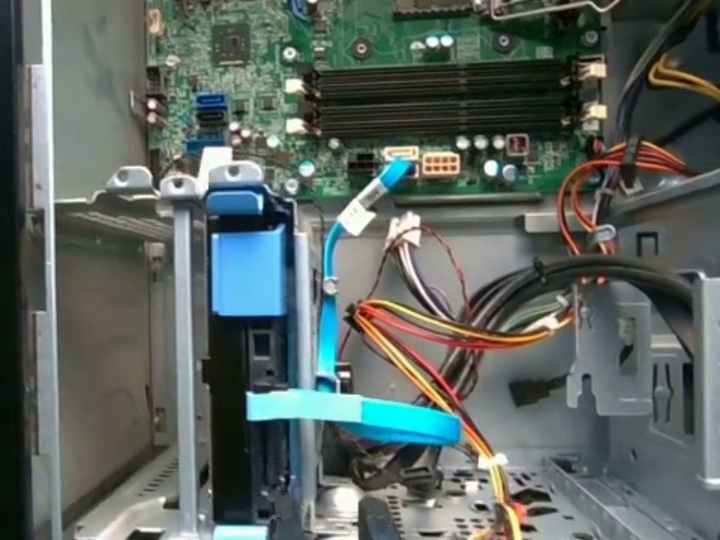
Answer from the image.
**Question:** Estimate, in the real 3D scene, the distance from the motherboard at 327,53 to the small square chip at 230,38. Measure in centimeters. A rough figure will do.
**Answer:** 5 cm

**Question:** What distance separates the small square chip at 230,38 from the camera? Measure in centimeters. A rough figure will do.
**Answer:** 33 cm

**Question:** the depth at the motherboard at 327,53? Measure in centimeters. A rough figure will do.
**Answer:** 32 cm

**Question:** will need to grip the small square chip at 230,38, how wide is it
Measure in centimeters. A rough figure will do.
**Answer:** 2 cm

